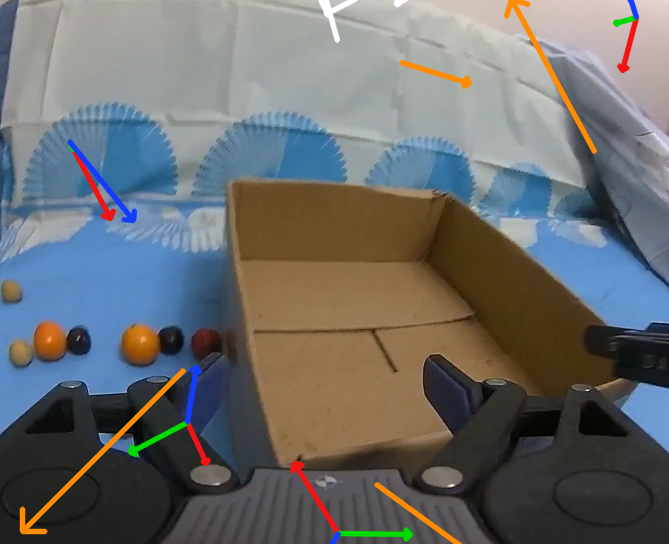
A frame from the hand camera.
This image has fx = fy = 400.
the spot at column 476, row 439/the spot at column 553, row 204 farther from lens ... the spot at column 553, row 204
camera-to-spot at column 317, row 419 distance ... 30.2 cm
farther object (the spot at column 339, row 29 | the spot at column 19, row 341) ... the spot at column 339, row 29
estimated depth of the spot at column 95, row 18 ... 45.4 cm
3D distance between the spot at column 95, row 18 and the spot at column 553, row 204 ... 112.9 cm
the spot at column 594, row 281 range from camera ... 65.9 cm
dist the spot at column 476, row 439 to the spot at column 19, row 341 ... 39.8 cm
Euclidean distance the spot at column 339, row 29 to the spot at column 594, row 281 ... 68.3 cm
